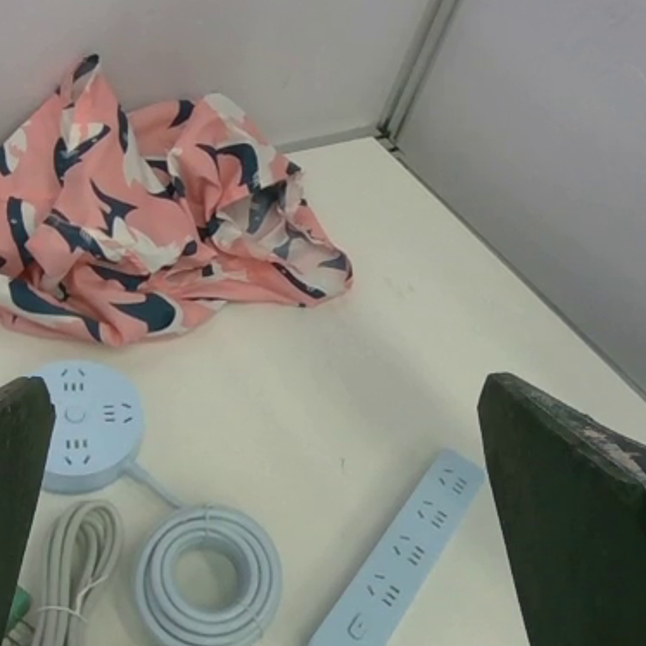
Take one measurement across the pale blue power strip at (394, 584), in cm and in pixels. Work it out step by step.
Actual size ≈ 4.4 cm
Opposite edges: (363, 565), (414, 597)
Size in the image = √((414 - 363)² + (597 - 565)²) = 60 px
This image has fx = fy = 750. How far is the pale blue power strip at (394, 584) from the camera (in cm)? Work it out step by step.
Depth = focal length × actual size / size in the image = 750 × 4.4 / 60 = 55.0 cm
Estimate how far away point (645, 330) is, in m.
0.879
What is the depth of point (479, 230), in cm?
103.1
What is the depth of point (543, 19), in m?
0.869
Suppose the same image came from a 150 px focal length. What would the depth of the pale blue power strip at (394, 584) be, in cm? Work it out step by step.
Depth = focal length × actual size / size in the image = 150 × 4.4 / 60 = 11.0 cm
